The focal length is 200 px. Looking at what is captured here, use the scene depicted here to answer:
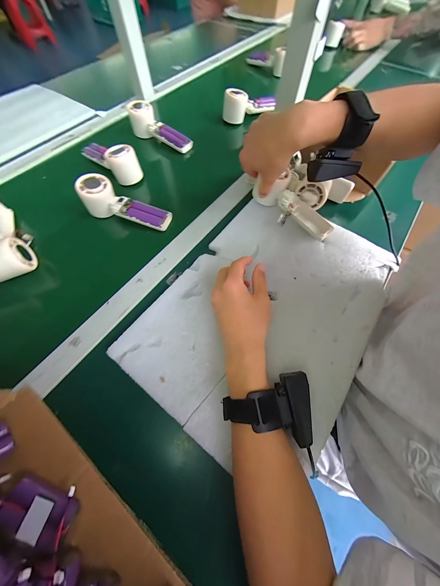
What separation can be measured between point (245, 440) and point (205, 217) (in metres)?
0.353

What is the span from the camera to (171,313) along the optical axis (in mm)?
301

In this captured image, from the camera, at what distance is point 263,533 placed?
174mm

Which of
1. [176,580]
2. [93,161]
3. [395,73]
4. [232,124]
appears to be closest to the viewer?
[176,580]

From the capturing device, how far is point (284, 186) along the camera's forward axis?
1.190 ft

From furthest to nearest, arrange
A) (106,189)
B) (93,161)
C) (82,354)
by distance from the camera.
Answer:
(93,161) → (106,189) → (82,354)

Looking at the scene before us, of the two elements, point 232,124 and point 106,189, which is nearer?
point 106,189

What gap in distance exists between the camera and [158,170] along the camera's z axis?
0.580m

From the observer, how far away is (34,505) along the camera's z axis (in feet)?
0.645

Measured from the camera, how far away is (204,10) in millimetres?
1161

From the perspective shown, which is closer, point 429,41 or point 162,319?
point 162,319

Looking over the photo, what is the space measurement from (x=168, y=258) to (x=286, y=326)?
0.732ft

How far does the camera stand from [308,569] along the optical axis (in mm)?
167

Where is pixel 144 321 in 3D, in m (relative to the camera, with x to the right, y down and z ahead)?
(-0.108, 0.041, 0.292)

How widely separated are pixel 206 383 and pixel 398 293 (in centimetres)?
31.7

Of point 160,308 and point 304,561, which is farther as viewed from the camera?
point 160,308

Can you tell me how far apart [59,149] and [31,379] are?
521mm

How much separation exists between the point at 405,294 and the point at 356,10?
2.229 m

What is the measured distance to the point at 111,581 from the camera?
18.3 centimetres

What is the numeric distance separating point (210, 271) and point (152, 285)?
0.097 meters

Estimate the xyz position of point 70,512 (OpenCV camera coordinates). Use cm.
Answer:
(-14.5, 21.3, 19.8)

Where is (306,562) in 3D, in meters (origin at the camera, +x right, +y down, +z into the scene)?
(0.071, 0.222, 0.169)

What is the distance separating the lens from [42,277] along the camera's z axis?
1.173 feet
